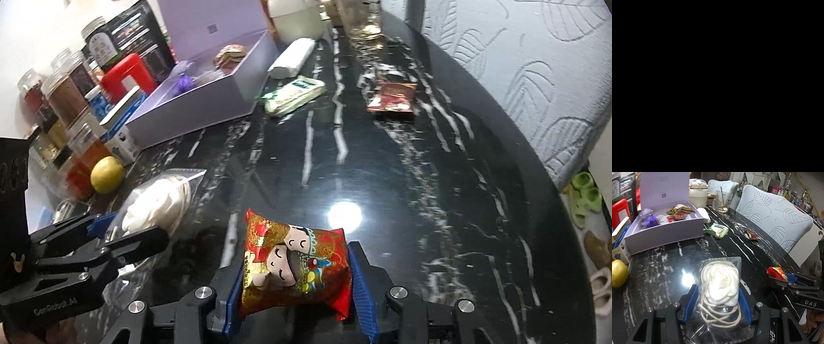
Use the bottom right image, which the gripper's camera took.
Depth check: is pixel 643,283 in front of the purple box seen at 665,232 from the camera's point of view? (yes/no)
Yes.
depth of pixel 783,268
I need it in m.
0.220 meters.
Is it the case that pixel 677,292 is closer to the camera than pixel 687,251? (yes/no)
Yes.
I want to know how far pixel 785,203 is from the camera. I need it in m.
0.319 meters.
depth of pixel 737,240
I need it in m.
0.266 meters.
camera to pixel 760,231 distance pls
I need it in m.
0.357 meters.
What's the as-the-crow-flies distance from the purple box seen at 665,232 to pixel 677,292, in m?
0.143 meters.
